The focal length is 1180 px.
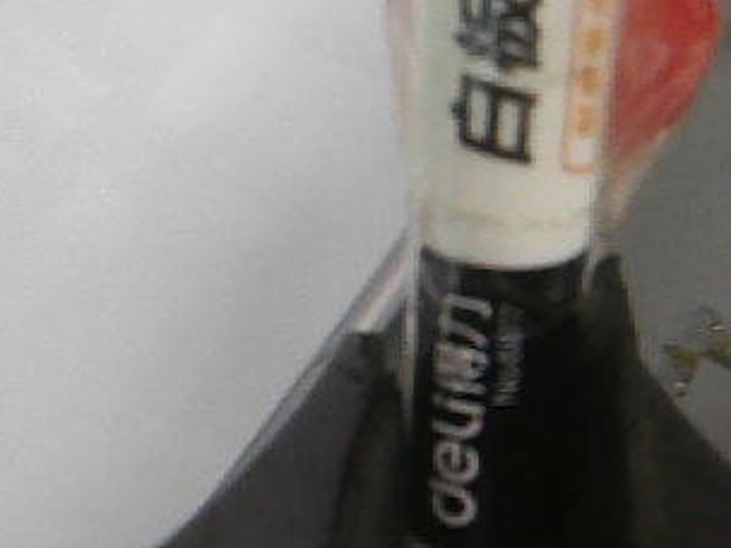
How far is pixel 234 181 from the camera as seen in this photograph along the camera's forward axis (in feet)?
1.167

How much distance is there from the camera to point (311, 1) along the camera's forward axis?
35.0 cm

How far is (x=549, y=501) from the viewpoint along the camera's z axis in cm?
10.3

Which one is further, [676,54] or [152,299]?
[152,299]

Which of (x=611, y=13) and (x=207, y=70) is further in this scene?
(x=207, y=70)

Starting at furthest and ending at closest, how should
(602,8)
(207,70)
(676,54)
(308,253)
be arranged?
(308,253) → (207,70) → (676,54) → (602,8)

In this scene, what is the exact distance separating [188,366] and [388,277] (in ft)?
0.244

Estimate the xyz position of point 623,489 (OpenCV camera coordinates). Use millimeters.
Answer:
(19, 16, 90)

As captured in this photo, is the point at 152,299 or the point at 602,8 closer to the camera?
the point at 602,8

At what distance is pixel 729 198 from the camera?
3.900 ft

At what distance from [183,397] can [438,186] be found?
0.287 meters

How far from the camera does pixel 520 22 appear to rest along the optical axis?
85 millimetres

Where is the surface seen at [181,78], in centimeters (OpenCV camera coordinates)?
(-5.2, -5.5, 33.5)

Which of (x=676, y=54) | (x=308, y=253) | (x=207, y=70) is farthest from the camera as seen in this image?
(x=308, y=253)

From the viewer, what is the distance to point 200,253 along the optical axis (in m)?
0.357

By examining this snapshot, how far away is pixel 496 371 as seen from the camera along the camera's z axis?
97 mm

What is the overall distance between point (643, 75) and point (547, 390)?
3.1cm

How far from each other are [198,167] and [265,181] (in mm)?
24

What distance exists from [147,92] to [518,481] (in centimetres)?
25.0

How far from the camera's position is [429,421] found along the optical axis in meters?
0.102

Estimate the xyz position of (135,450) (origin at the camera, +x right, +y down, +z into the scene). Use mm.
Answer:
(-67, 51, 366)

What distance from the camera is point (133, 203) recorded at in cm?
33.9

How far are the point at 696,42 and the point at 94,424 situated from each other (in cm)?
27.6
